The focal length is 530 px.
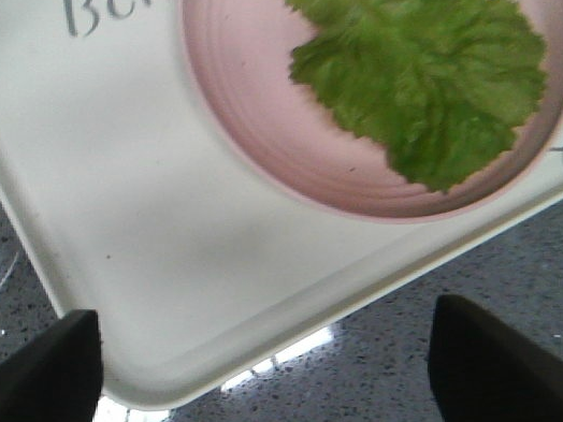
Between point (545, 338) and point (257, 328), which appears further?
point (545, 338)

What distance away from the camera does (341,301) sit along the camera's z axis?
0.258 metres

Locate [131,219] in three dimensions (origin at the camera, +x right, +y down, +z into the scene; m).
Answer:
(-0.073, 0.004, 0.256)

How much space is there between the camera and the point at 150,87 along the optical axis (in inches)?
10.32

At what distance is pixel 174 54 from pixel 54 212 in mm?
97

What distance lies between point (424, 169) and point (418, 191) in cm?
1.1

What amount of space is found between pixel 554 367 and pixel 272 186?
18.4cm

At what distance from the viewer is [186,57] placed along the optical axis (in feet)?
0.789

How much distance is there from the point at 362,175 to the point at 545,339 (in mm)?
125

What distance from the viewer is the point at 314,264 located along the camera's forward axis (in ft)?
0.857

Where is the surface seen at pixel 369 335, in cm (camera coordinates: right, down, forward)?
(4.3, 6.1, 26.5)

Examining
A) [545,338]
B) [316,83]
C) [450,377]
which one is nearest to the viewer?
[450,377]

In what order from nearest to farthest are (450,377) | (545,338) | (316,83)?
(450,377), (316,83), (545,338)

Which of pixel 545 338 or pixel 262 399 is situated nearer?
pixel 262 399

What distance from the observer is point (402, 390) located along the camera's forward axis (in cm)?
26.3

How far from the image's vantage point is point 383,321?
26.6cm

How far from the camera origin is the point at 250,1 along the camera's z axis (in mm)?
261

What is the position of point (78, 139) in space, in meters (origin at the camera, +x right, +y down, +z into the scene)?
(-0.099, -0.035, 0.256)

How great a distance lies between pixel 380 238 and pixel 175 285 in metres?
0.103

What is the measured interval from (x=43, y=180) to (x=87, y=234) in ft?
0.110

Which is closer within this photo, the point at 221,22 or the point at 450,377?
the point at 450,377

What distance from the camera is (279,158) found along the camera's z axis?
0.834 ft

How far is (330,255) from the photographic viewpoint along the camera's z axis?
0.861 ft
